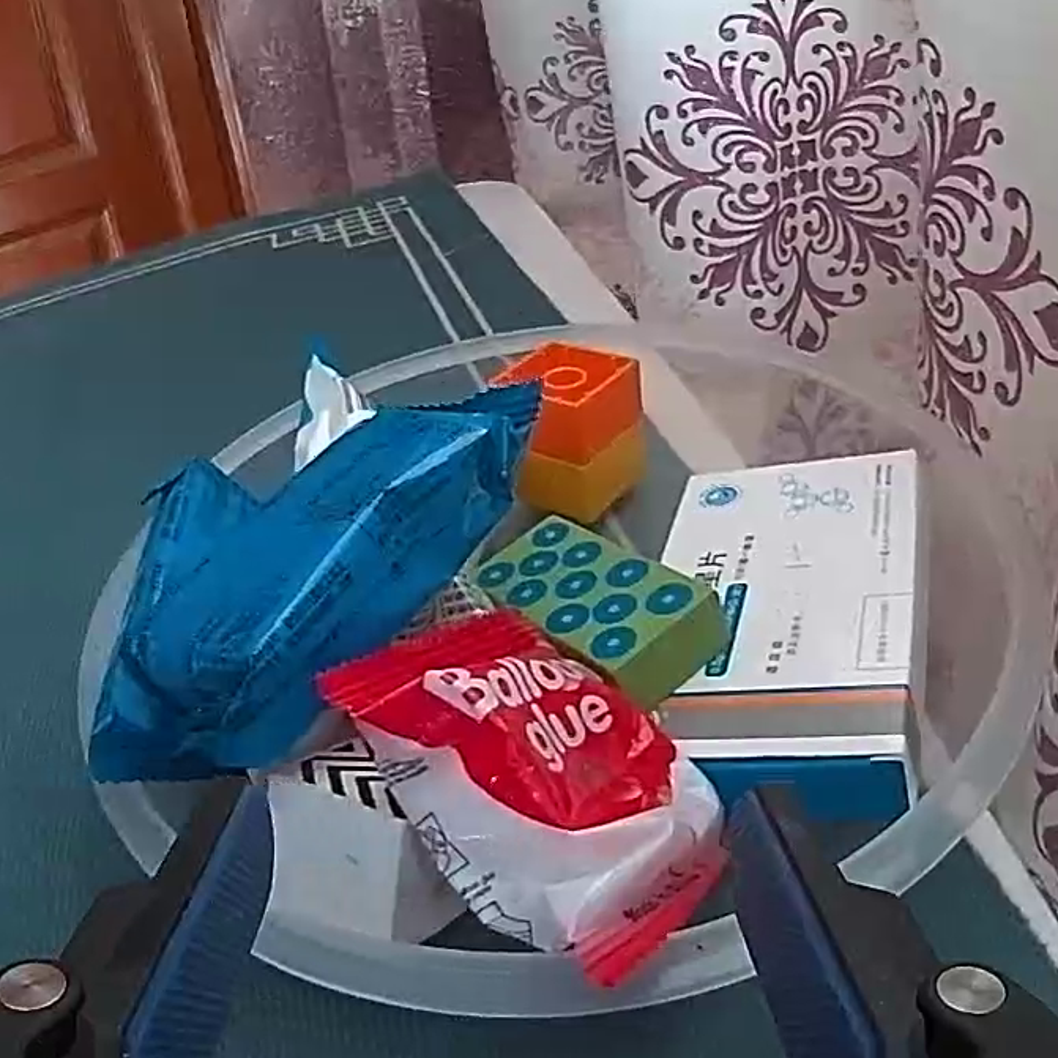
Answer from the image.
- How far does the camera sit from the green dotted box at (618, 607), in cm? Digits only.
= 19.8
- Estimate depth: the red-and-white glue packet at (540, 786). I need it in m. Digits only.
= 0.145
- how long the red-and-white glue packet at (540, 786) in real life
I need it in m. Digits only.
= 0.064
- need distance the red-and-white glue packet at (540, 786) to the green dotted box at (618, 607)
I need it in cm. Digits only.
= 6.2
